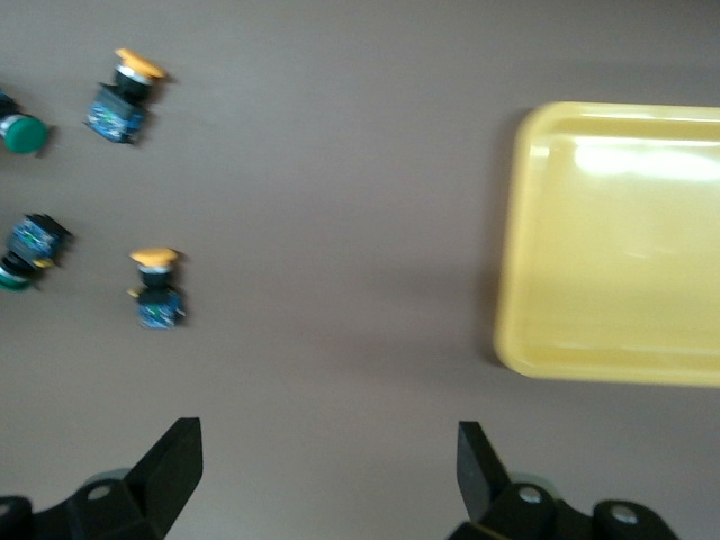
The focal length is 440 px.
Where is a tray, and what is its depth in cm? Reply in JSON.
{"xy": [619, 242], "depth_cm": 43.7}
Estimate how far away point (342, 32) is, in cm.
40.7
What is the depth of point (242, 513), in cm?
51.5
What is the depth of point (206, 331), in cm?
47.0
